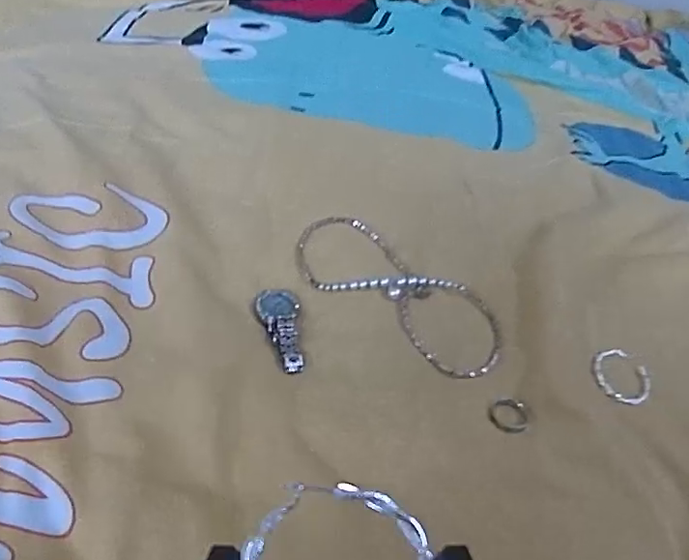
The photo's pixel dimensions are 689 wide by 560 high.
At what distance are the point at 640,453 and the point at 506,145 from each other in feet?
0.992

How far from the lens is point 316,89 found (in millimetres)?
525

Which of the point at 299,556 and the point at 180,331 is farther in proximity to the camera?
the point at 180,331

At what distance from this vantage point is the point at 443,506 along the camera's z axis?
0.242m

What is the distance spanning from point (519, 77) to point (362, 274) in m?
0.415

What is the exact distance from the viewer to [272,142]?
44.2 cm

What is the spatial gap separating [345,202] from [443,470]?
20.2 centimetres

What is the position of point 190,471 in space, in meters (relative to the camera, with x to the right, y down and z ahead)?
(-0.065, 0.079, 0.235)

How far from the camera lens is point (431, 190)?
16.55 inches

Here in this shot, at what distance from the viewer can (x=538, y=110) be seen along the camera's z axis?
1.889 ft

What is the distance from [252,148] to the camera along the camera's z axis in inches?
17.11

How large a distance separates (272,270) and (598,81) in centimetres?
56.6

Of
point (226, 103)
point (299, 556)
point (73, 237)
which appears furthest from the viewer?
point (226, 103)

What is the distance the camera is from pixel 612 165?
0.511 m

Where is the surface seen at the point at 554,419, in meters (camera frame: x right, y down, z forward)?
(0.110, 0.069, 0.290)

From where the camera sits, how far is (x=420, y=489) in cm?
24.7

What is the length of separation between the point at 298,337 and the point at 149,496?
0.115 metres

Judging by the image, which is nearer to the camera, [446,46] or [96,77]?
[96,77]

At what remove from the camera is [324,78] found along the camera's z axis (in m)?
0.547

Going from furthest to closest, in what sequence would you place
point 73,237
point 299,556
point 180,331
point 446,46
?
1. point 446,46
2. point 73,237
3. point 180,331
4. point 299,556

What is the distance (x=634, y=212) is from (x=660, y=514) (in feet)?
0.914

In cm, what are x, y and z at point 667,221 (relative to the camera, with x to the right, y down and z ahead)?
(27.3, -6.1, 45.5)

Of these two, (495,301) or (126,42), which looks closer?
(495,301)
